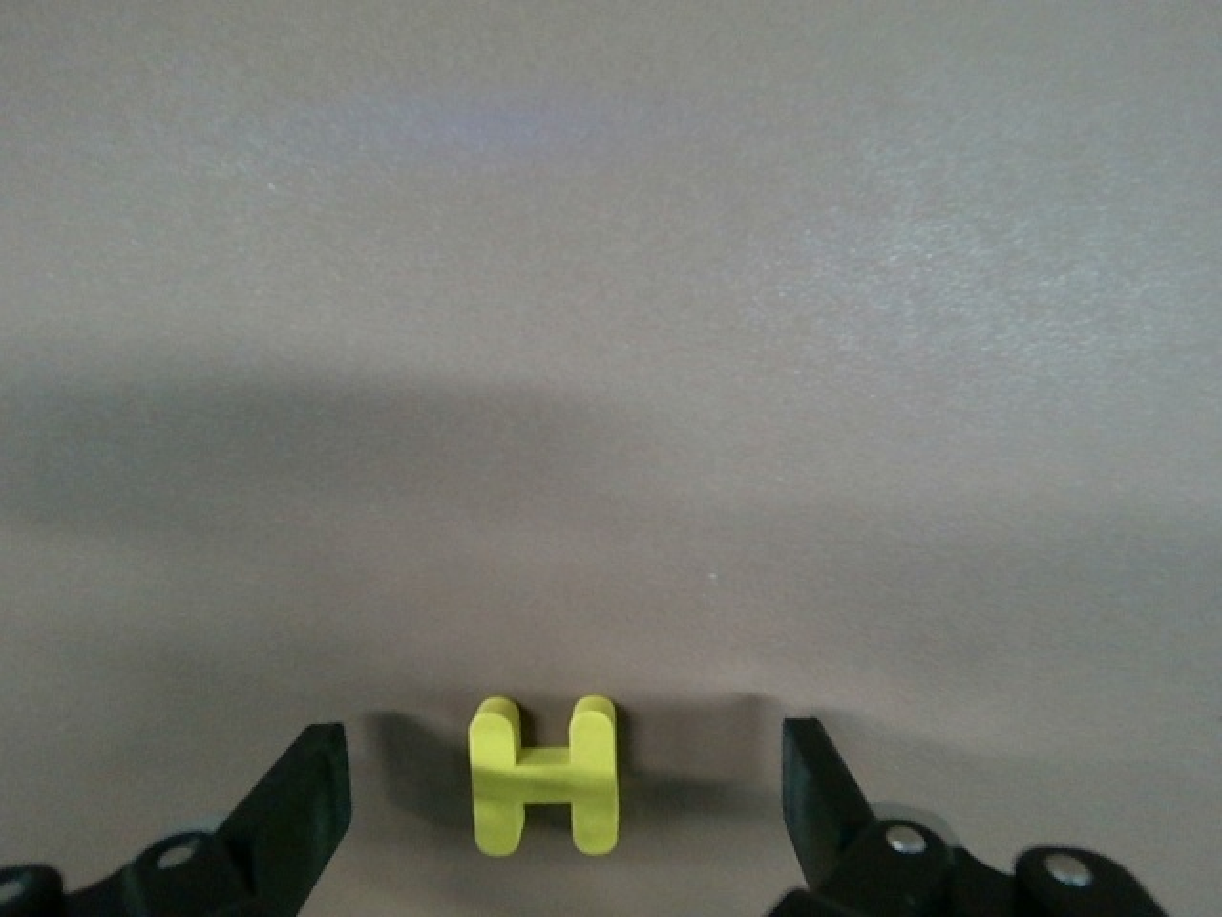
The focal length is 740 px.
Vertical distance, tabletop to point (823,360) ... 0.0 inches
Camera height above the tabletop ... 5.8 inches
